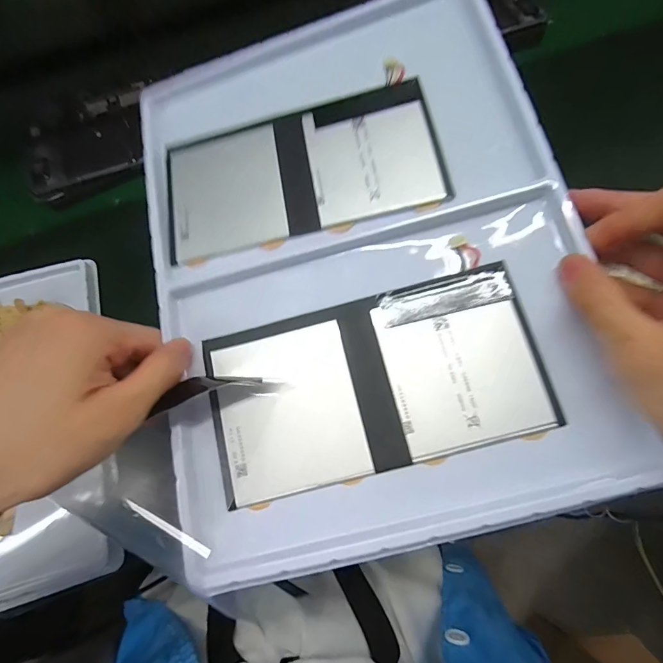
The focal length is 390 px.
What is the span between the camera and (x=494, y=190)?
22.2 cm

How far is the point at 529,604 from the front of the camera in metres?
0.990

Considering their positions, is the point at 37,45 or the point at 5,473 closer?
the point at 5,473

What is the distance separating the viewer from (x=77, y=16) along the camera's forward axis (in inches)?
33.37

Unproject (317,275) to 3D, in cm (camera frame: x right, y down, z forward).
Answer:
(-0.8, -3.3, 23.2)

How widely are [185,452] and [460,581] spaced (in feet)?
1.171

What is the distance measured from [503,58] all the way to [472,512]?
0.853 feet

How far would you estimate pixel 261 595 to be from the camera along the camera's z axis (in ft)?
1.206

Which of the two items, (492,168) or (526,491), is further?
(492,168)

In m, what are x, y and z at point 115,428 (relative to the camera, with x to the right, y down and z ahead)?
(-0.096, 0.043, 0.175)

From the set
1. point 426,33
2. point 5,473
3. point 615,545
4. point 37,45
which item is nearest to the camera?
point 5,473

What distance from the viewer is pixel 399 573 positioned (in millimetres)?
409

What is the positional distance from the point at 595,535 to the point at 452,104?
1.091m

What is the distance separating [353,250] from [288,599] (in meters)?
0.330

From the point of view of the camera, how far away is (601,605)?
3.038ft

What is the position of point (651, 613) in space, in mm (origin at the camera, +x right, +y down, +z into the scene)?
(710, 626, 870)

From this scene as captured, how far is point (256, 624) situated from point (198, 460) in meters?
0.250

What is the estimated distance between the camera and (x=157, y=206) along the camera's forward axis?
251 mm

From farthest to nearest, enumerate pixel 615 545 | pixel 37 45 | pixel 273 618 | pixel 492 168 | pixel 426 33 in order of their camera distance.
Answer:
pixel 615 545
pixel 37 45
pixel 273 618
pixel 426 33
pixel 492 168

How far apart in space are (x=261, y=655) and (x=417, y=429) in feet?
0.963

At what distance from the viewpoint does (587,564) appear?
94.4 cm

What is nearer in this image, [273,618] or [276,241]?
[276,241]

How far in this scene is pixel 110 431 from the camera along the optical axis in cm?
17.3
